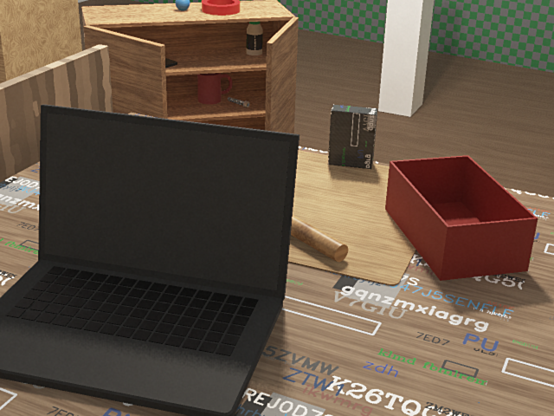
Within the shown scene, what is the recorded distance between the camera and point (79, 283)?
0.973 metres

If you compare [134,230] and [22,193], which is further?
[22,193]

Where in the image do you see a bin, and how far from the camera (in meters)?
[460,204], 1.205 meters

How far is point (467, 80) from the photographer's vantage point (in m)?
3.951

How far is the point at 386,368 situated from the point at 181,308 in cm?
24.3

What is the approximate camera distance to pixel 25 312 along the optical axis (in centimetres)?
91.9

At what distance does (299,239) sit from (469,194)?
0.895 feet

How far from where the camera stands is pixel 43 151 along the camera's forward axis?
990 millimetres

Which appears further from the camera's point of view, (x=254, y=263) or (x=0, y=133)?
(x=0, y=133)

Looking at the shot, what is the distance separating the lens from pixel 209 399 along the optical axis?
31.26 inches

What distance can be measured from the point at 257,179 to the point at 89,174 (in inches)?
8.26

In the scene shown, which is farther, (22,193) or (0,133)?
(0,133)

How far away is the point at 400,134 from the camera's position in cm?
328.8

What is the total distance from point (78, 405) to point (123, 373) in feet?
0.176

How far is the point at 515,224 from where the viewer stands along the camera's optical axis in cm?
100.7

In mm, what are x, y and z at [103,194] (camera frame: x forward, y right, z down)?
(983, -210, -16)

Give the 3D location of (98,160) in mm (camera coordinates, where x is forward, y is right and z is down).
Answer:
(975, -214, -57)

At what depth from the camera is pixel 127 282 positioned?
0.977m
